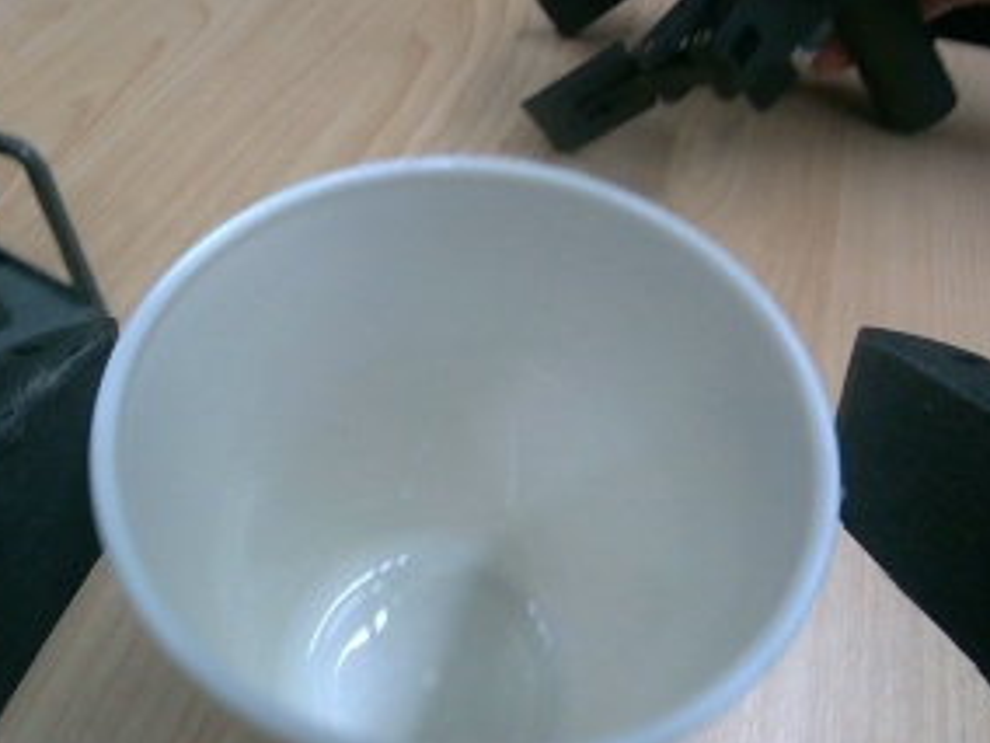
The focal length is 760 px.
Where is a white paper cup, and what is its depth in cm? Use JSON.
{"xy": [461, 451], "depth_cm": 12.9}
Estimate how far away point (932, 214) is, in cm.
24.9
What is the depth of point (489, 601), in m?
0.141
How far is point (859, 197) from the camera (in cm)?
25.4
